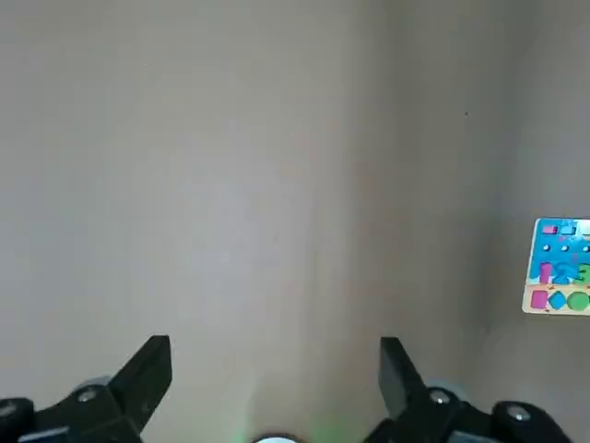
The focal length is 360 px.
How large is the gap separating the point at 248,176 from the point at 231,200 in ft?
0.17

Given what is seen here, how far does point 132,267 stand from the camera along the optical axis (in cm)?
65.5

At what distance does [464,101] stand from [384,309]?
384 mm

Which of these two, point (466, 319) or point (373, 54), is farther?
point (466, 319)

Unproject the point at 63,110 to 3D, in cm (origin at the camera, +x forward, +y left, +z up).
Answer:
(60.5, 39.8, 19.8)

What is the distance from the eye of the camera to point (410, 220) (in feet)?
2.06

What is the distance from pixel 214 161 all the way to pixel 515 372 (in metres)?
0.69

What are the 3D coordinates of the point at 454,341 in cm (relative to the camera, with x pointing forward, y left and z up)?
(66.9, -29.6, -21.5)

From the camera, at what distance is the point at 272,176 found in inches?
24.40

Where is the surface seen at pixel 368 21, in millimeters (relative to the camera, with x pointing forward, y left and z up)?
(569, -115, 328)

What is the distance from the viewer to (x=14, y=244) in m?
0.65

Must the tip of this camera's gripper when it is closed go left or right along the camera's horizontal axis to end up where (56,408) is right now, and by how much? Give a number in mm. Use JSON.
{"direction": "left", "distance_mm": 58}

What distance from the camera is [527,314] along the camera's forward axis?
0.66 m

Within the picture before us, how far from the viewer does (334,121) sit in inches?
23.63

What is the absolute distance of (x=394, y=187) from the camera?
618mm

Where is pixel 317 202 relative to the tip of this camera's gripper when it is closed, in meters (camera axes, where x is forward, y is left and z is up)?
(0.470, -0.045, 0.092)

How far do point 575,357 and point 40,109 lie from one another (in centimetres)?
106.6

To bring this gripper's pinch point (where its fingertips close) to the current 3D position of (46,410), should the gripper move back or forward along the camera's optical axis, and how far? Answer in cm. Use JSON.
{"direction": "back", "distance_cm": 5.9}

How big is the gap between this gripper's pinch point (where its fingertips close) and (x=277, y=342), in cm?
54.9

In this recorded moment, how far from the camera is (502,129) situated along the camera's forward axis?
59.6 centimetres

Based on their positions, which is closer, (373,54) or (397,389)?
(397,389)

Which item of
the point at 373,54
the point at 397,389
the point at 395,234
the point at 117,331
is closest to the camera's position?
the point at 397,389

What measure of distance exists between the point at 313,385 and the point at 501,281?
40.1 cm

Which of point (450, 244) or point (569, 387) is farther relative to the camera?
point (569, 387)

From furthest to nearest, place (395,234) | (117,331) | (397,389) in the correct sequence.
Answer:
1. (117,331)
2. (395,234)
3. (397,389)

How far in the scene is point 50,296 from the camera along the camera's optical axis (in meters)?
0.67

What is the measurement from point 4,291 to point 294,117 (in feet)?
2.07
